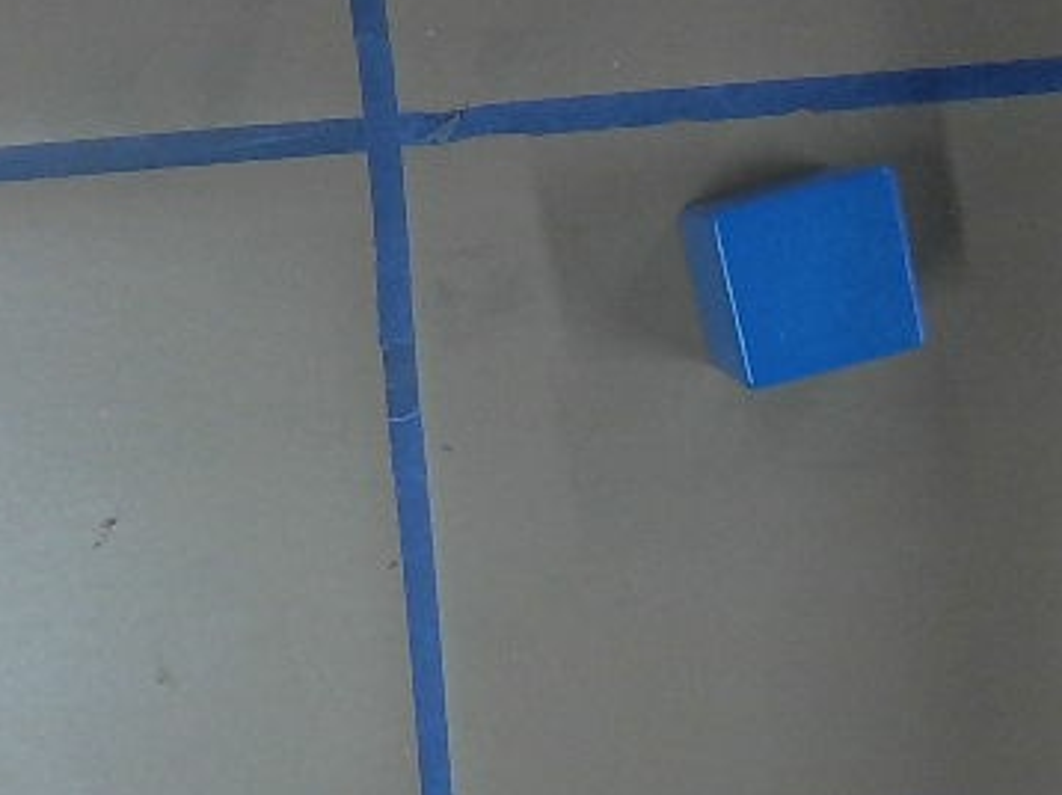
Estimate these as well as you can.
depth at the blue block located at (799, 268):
36.1 centimetres
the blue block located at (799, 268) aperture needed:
5.9 centimetres
